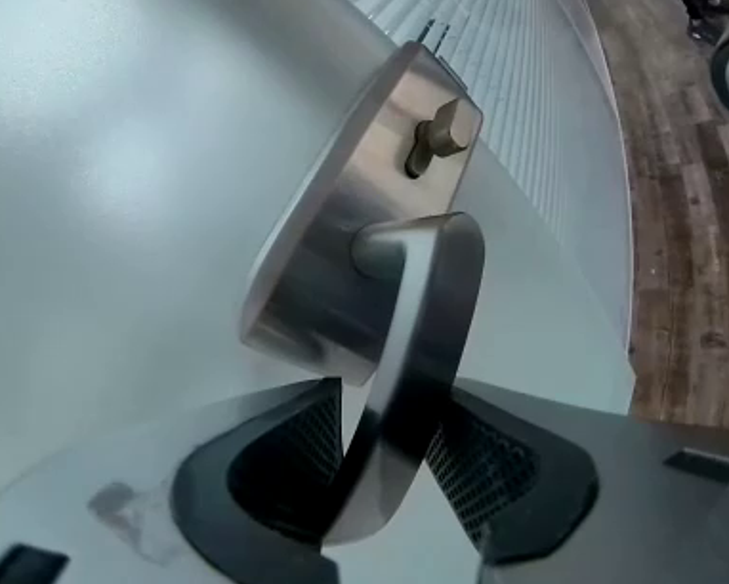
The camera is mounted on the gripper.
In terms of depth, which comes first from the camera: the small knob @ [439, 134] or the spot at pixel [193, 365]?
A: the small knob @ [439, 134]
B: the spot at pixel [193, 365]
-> A
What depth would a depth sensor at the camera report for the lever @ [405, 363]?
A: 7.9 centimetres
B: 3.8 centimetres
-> A
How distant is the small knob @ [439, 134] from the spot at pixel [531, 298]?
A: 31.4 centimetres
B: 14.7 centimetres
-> A
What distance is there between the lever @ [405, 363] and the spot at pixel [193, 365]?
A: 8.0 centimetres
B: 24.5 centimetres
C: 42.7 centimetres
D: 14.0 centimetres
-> D
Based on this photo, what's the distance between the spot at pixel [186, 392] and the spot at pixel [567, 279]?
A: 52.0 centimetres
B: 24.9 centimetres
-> A
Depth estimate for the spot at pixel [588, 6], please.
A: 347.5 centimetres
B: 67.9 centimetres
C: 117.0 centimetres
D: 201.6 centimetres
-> C
